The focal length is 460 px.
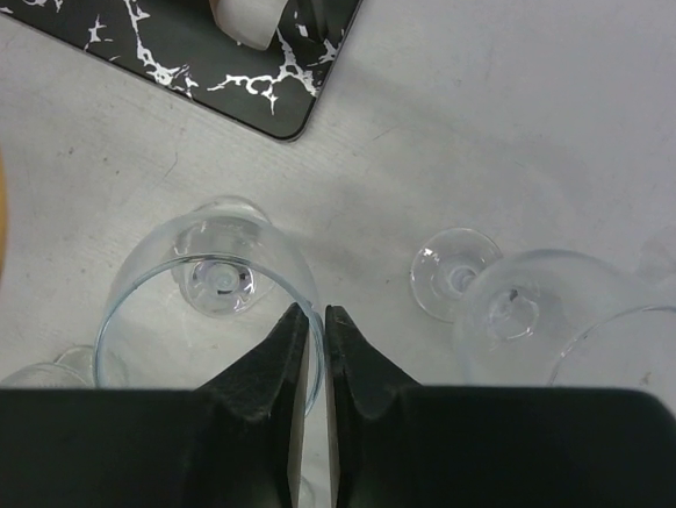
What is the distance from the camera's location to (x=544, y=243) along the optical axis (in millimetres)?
325

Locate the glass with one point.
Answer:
(207, 286)

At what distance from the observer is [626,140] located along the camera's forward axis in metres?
0.315

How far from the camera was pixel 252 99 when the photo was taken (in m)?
0.285

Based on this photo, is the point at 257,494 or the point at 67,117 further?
the point at 67,117

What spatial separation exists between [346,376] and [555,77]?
299 millimetres

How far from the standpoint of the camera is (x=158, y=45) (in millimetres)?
278

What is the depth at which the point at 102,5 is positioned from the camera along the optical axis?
10.75 inches

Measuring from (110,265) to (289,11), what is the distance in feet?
0.682

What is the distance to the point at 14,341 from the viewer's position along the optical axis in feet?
1.062

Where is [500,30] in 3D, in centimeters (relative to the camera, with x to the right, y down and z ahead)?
(10.6, -14.6, 30.1)

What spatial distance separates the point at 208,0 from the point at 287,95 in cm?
7.4

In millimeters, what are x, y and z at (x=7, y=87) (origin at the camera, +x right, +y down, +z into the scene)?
(-220, -111, 295)

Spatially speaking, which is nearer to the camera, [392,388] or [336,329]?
[392,388]

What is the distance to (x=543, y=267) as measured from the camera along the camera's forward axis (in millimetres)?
326

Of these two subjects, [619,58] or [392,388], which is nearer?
[392,388]

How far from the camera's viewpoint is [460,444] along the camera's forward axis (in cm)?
3.1

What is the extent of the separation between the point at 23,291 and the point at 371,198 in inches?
10.07
